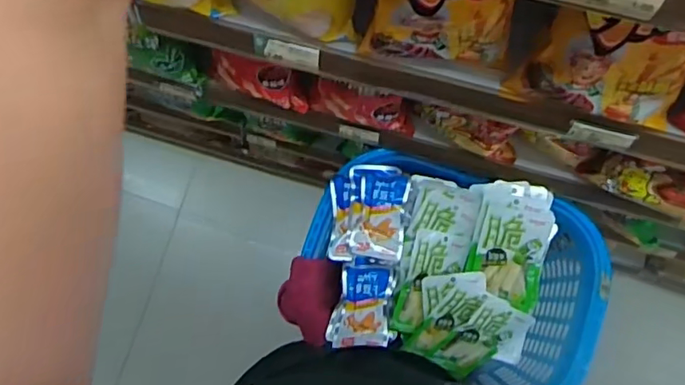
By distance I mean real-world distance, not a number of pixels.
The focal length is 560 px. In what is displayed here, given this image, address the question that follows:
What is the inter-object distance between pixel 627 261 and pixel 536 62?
0.987 metres

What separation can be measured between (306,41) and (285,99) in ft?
0.706

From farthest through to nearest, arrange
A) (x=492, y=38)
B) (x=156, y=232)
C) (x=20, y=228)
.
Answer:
(x=156, y=232), (x=492, y=38), (x=20, y=228)

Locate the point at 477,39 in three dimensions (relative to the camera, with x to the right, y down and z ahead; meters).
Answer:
(0.116, -0.132, 0.480)

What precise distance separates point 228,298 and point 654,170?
4.063 feet

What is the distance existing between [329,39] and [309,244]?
0.345m

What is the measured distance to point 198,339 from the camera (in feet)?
5.203

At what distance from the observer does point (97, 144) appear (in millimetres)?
207

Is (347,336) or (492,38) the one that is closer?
(492,38)

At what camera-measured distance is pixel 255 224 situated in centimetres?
163.9

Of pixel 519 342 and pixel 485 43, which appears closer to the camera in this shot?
pixel 485 43

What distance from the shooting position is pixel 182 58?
0.764 metres

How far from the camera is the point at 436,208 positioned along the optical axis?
0.775 m

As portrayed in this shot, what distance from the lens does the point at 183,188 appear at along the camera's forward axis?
4.924 feet

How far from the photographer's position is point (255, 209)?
163.2 cm

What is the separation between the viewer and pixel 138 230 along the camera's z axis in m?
1.434

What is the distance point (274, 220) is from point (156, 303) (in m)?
0.400

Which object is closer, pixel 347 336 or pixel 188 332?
pixel 347 336

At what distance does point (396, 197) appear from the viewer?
0.777 meters

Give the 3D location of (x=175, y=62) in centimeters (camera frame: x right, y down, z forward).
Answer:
(-22.8, -17.7, 76.0)

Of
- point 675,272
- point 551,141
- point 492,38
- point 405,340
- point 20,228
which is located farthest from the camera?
point 675,272

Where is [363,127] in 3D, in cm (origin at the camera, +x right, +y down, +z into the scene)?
(3.0, -9.2, 78.5)

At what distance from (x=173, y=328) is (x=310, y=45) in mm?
1200
